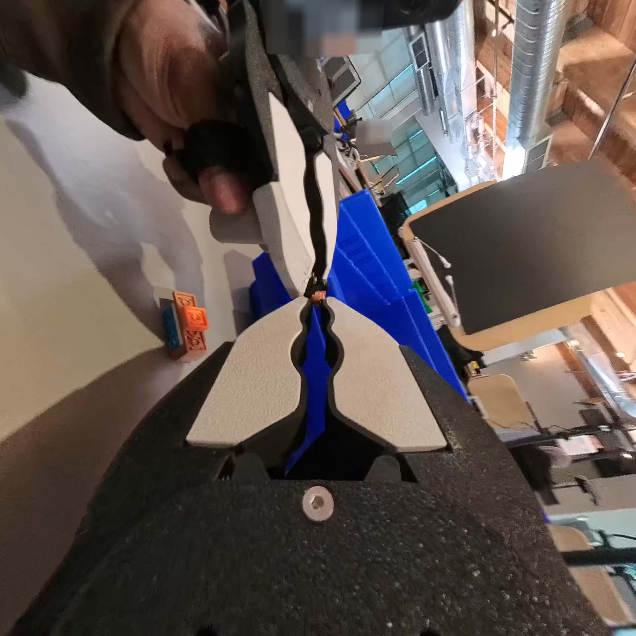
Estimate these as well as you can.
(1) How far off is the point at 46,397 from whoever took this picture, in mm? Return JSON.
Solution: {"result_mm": 125}
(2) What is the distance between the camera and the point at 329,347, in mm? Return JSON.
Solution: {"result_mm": 103}
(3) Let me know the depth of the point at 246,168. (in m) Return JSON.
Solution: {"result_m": 0.130}
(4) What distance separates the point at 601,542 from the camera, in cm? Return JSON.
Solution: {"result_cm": 237.3}
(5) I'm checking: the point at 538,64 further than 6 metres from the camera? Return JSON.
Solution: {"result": false}
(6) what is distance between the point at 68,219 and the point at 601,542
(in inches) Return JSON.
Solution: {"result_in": 158.7}
